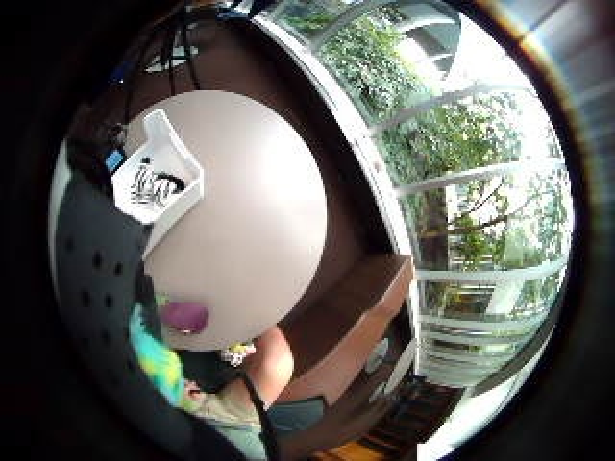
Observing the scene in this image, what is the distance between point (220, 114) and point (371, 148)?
54.28 inches

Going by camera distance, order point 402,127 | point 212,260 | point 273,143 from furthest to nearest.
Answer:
point 402,127, point 273,143, point 212,260

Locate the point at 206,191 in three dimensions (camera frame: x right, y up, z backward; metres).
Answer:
(-0.306, 0.090, -0.356)

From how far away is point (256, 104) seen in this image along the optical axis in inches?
18.31

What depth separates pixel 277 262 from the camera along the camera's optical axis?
18.46 inches

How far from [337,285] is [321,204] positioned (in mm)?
897

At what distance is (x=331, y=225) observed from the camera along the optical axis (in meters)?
1.292

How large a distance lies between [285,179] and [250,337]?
0.569 meters

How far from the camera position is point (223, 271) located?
36.6 cm

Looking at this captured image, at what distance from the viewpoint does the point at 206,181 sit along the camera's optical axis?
357 millimetres

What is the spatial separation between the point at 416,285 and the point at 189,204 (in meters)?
2.628

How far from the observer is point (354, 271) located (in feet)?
4.252

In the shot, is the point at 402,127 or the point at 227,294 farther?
the point at 402,127

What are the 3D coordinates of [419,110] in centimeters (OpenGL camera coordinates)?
(88.5, 92.2, -79.9)

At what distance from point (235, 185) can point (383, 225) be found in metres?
1.323

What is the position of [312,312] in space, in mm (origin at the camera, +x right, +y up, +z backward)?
(0, -682, -986)

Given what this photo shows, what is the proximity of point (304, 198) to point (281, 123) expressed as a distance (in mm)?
335

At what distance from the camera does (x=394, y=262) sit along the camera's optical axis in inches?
45.69

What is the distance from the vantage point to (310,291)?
1.075 metres

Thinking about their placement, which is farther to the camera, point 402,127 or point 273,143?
point 402,127

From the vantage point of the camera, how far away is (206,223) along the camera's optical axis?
35.1 centimetres

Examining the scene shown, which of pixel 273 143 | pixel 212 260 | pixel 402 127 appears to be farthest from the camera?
pixel 402 127

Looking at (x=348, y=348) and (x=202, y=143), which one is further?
(x=348, y=348)
